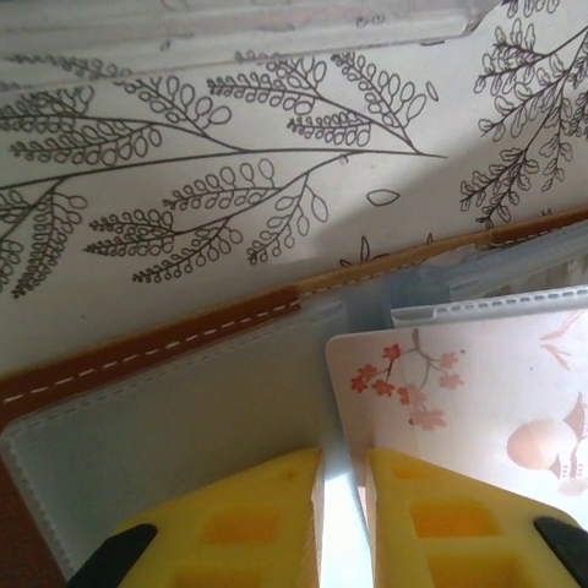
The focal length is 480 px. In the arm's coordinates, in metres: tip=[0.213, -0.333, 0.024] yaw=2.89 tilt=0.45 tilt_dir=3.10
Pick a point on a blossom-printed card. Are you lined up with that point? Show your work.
Blossom-printed card: at (491, 406)
Where the gripper would land: (343, 466)
Error right in the picture ≈ 0.021 m
Error up in the picture ≈ 0.018 m
Picture right, in the arm's axes = (cos(yaw), sin(yaw)) = (cos(2.89), sin(2.89)) = (-0.969, 0.249)
Picture up, in the arm's axes = (-sin(yaw), cos(yaw)) = (-0.249, -0.969)
Move = error right × picture right + error up × picture up = 0.021 × (-0.969, 0.249) + 0.018 × (-0.249, -0.969) = (-0.025, -0.012) m
New position = tip + move = (0.213, -0.333) + (-0.025, -0.012) = (0.188, -0.345) m
Distance to move = √((-0.025)² + (-0.012)²) = 0.028 m
Lined up (within 0.02 m)? 0.028 ≥ 0.02, so no
